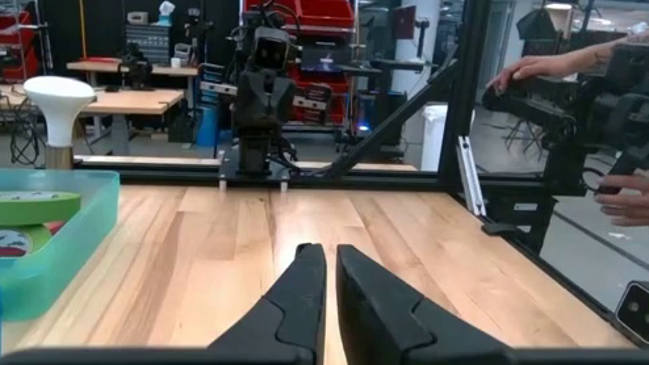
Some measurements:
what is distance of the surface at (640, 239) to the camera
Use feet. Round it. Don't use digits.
Nine feet.
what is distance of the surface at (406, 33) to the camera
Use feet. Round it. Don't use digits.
Twelve feet.
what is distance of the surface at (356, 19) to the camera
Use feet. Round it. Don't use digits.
Twelve feet.
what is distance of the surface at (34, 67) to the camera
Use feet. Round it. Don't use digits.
Twelve feet.
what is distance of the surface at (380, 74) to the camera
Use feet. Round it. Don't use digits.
Twelve feet.
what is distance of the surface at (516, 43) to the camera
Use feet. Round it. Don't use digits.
Thirteen feet.
